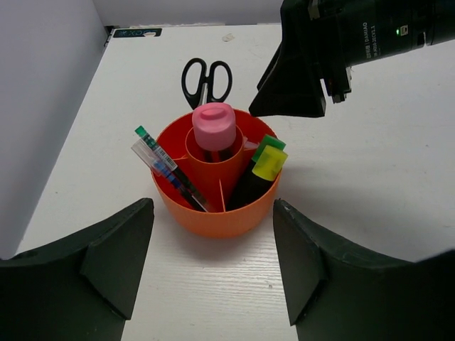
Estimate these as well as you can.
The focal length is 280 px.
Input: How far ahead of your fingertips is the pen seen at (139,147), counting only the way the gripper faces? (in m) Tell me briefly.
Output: 0.125 m or so.
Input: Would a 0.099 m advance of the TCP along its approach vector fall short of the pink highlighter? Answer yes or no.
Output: Yes.
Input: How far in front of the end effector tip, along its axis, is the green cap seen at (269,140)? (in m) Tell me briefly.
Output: Roughly 0.135 m.
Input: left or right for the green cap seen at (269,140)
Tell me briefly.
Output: The green cap seen at (269,140)? right.
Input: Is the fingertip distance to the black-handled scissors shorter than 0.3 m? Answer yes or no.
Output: Yes.
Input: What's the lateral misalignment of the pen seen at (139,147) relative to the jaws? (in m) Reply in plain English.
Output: 0.082 m to the left to line up with the pen seen at (139,147).
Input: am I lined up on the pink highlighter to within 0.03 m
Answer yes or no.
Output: No.
